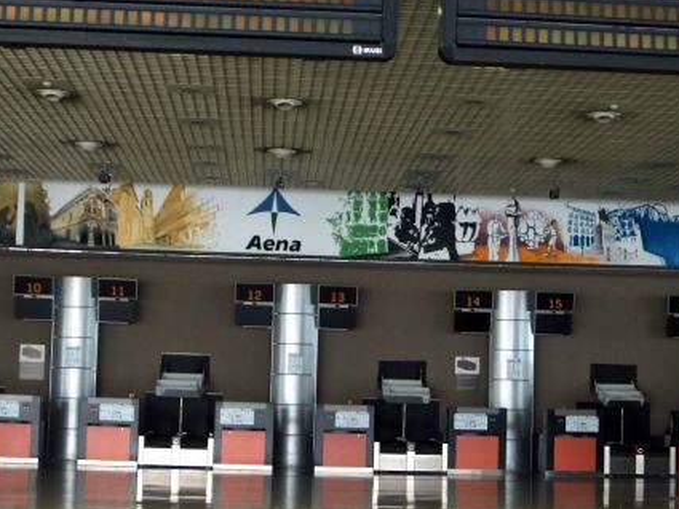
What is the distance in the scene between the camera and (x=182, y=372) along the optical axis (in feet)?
71.2

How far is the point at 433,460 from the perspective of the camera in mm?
21176

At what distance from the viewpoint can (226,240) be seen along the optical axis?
21.6m

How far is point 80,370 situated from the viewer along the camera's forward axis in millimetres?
21769

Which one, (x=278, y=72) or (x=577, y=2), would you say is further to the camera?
(x=278, y=72)

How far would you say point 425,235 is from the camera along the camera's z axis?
2180 centimetres

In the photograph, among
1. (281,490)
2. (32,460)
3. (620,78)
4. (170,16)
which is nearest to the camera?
(170,16)

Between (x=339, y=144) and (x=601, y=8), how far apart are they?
1232 centimetres

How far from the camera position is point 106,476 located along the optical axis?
60.8ft

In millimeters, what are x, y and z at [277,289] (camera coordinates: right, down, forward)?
(-894, 499, 21733)

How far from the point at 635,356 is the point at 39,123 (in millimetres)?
10242

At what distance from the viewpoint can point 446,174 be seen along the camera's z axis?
64.3ft

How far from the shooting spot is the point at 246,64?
1272 centimetres

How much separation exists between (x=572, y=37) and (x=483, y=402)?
17774 mm

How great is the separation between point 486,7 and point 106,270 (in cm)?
1755

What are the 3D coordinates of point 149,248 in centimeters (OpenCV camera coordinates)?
(-271, -10, 2152)

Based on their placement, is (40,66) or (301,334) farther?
(301,334)

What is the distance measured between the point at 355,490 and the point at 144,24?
1305 centimetres

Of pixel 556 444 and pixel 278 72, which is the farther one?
pixel 556 444

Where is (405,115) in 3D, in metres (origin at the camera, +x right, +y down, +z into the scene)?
(0.66, -1.41, 15.09)

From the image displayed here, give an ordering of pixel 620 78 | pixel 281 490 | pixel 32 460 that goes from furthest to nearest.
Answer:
1. pixel 32 460
2. pixel 281 490
3. pixel 620 78

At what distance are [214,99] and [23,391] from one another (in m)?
8.91

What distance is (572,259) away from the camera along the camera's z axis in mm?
21802
